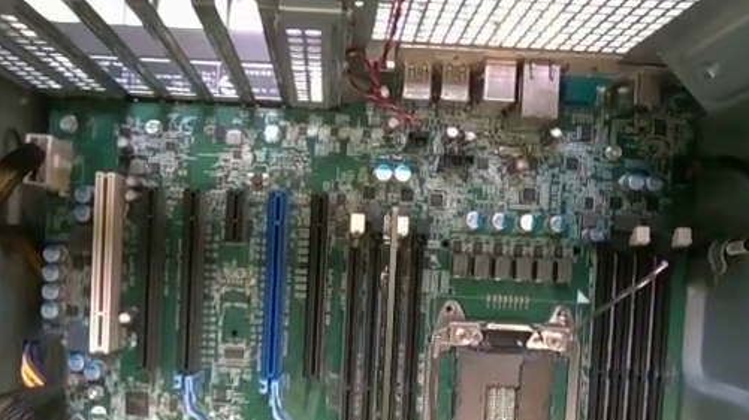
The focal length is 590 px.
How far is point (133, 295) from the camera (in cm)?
29.0
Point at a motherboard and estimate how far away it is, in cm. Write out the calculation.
Position in the image: (284, 290)
Edge pixels: (59, 341), (683, 308)
Apparent size = √((683 - 59)² + (341 - 308)²) = 625 px
Real size ≈ 31.1 cm
Depth = focal length · real size / apparent size = 590 · 31.1 / 625 = 29.4 cm
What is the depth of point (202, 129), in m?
0.290
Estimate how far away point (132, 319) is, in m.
0.288
